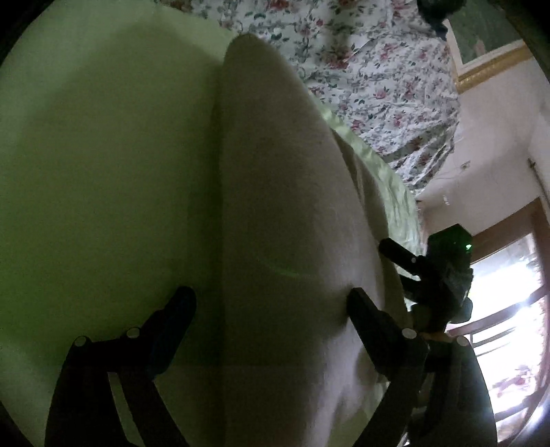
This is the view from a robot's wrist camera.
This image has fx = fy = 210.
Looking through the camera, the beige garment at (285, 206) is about 10.4 cm away.
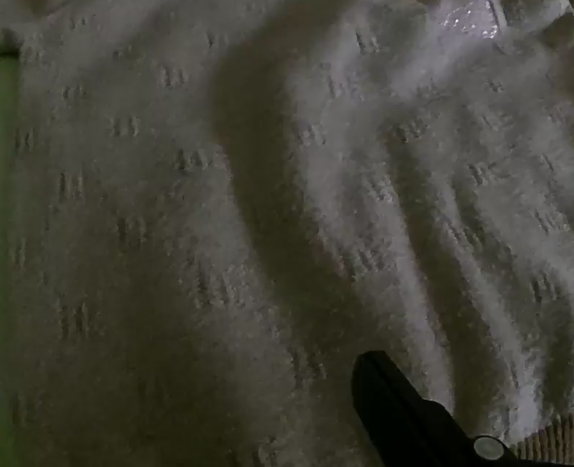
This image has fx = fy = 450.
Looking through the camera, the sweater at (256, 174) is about 21.5 cm away.
